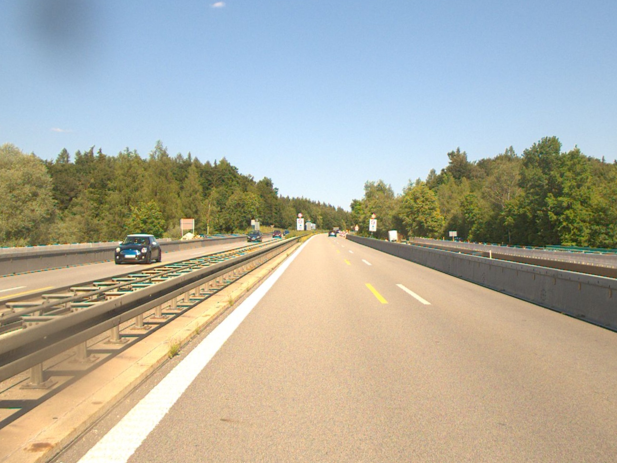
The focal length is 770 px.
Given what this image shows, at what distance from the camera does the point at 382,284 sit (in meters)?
21.0

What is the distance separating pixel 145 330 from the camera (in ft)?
34.6

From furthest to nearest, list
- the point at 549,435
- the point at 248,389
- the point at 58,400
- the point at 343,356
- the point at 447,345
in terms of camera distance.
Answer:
the point at 447,345, the point at 343,356, the point at 248,389, the point at 58,400, the point at 549,435

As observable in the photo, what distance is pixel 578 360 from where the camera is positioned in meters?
9.07

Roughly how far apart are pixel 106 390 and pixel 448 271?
21.7 m

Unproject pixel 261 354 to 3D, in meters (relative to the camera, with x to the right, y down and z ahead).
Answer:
(-0.55, 1.39, 9.15)

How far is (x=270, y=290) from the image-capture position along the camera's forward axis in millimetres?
18529

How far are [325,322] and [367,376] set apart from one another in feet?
14.8

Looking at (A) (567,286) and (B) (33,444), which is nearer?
(B) (33,444)

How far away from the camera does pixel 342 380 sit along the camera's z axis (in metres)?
7.71

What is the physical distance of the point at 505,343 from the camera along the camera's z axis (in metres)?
10.3

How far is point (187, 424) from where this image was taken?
592 cm

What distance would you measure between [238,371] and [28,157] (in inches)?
2378

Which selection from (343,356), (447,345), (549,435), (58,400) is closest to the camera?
(549,435)

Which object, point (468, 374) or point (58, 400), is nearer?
point (58, 400)

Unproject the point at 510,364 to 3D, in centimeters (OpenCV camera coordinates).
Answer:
(232, 146, 873)

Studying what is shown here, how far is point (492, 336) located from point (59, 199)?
56768 millimetres

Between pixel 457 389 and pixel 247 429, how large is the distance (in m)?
2.42

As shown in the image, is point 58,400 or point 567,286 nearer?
point 58,400

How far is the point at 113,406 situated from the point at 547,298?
38.5ft

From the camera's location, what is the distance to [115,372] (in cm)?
745

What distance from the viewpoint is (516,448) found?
17.6ft

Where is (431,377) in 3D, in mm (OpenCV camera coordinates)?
(1270, 1433, 7844)
